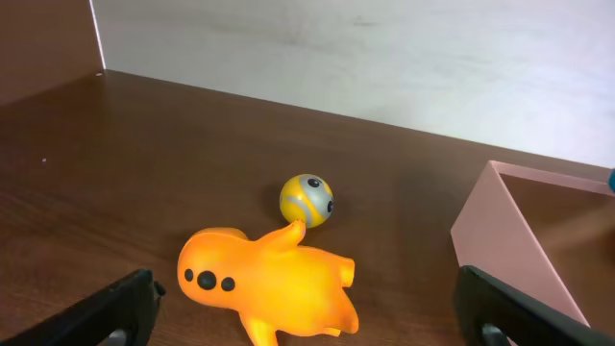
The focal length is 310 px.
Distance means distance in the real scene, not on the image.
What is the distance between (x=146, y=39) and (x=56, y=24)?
13.9 cm

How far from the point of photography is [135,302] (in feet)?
0.27

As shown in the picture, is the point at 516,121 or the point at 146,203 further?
the point at 516,121

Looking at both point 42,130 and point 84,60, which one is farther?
point 84,60

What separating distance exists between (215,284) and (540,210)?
317mm

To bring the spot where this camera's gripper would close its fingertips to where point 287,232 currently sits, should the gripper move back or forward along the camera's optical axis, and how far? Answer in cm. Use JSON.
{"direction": "forward", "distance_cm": 14.2}

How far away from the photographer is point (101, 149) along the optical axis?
41.6cm

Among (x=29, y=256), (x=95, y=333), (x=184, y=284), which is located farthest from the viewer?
(x=29, y=256)

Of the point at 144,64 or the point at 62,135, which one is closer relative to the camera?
the point at 62,135

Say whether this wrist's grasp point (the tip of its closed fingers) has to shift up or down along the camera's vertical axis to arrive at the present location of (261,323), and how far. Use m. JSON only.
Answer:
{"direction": "down", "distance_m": 0.073}

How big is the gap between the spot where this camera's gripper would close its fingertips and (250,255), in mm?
136

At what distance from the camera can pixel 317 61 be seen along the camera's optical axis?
56.9 cm

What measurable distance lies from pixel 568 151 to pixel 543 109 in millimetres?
105

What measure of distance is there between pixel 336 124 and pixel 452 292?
0.35 meters

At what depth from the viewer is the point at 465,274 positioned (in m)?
0.09

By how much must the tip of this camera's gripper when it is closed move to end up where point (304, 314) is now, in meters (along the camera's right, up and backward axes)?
(-0.003, -0.064, -0.120)

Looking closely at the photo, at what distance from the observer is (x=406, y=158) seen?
50.3 centimetres

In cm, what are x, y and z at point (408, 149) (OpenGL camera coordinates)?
(16.8, 4.1, -52.6)

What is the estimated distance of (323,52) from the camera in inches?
21.97

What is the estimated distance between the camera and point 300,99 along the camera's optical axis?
612mm

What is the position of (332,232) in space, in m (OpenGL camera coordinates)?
(0.025, -0.064, -0.342)

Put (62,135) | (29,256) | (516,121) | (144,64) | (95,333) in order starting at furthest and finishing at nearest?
(144,64), (516,121), (62,135), (29,256), (95,333)

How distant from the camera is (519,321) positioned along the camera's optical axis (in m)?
0.07

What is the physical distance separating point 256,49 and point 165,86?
0.20 metres

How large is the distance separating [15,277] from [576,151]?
2.647ft

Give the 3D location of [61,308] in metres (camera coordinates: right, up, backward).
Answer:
(-0.190, -0.104, -0.237)

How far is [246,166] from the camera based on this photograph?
1.394ft
